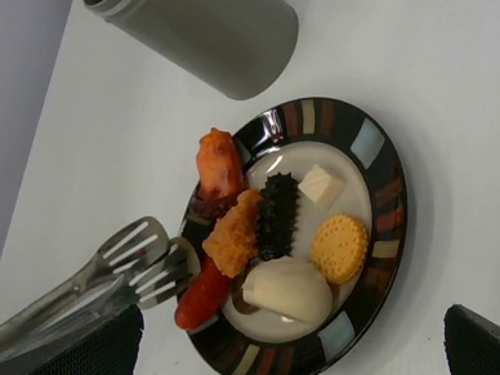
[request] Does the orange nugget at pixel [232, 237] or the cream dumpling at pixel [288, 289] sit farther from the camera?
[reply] orange nugget
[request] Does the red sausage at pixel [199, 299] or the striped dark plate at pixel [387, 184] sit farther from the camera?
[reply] red sausage
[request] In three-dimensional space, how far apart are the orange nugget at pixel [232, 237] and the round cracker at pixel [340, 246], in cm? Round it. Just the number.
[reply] 8
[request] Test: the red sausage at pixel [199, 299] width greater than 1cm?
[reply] Yes.
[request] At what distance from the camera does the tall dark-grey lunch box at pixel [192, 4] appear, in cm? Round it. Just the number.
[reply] 39
